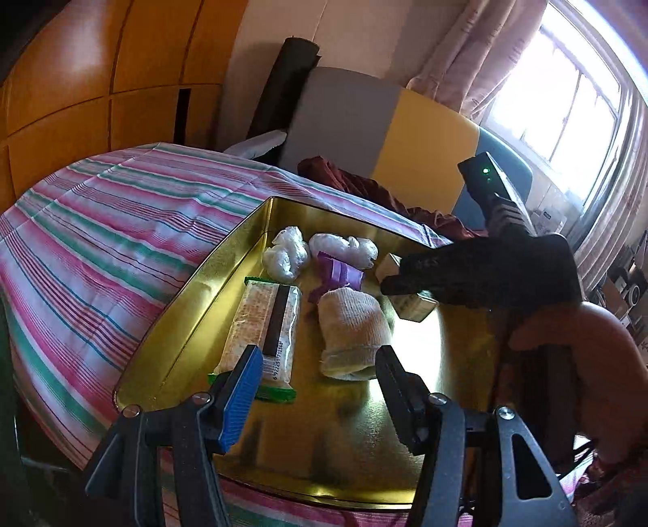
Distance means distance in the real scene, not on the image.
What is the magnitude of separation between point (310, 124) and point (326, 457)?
3.376 feet

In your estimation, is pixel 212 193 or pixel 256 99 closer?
pixel 212 193

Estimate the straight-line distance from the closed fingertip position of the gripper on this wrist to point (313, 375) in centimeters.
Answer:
7.0

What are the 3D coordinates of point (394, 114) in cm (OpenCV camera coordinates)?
(29.6, -65.6, 77.7)

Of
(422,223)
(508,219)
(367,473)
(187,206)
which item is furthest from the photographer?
(422,223)

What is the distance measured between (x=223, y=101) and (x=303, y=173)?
1.000m

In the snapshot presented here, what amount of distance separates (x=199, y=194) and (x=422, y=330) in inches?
14.37

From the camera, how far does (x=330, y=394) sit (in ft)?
0.591

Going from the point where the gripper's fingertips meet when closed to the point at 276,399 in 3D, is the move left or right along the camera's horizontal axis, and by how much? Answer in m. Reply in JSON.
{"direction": "left", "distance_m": 0.029}

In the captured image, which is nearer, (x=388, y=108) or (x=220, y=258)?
(x=220, y=258)

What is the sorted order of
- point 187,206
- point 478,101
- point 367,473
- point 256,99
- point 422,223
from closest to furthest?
point 367,473
point 187,206
point 422,223
point 478,101
point 256,99

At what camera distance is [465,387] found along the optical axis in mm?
210

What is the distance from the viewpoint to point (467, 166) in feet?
0.467

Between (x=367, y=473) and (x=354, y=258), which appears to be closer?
(x=367, y=473)

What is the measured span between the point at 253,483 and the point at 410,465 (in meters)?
0.118

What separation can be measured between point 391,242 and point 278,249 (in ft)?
0.464

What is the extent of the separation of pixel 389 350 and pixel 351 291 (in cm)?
9.7

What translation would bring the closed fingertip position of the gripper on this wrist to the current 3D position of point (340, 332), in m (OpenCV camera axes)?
(0.016, 0.000, 0.045)

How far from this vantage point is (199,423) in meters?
0.062

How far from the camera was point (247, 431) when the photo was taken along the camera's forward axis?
143 millimetres

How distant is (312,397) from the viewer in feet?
0.575

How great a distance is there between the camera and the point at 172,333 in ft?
0.484

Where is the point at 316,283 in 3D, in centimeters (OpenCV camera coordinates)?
(-0.3, 0.1, 26.4)

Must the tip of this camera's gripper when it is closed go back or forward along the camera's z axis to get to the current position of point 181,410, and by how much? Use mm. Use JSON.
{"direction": "back", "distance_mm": 65}

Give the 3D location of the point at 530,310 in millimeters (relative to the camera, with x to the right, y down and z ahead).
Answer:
(105, 13, 90)

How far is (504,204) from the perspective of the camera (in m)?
0.114

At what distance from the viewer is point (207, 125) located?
1.006 meters
